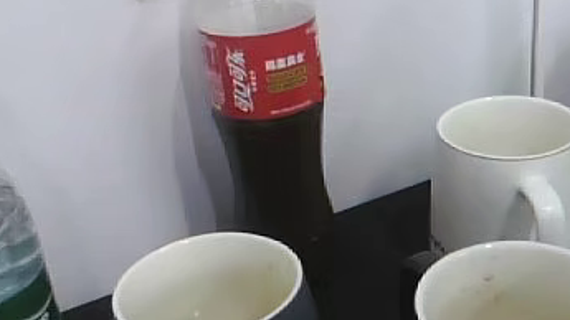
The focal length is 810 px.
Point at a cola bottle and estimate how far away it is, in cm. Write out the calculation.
Position in the image: (251, 2)
Edge pixels: (206, 77), (320, 54)
Apparent size = √((320 - 206)² + (77 - 54)²) = 116 px
Real size ≈ 5.8 cm
Depth = focal length · real size / apparent size = 810 · 5.8 / 116 = 40.5 cm
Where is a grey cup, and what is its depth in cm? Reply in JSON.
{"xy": [215, 312], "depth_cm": 36.5}
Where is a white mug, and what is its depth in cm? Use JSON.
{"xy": [513, 159], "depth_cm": 40.6}
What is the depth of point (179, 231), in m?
0.48
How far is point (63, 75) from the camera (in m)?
0.41
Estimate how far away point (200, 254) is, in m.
0.36
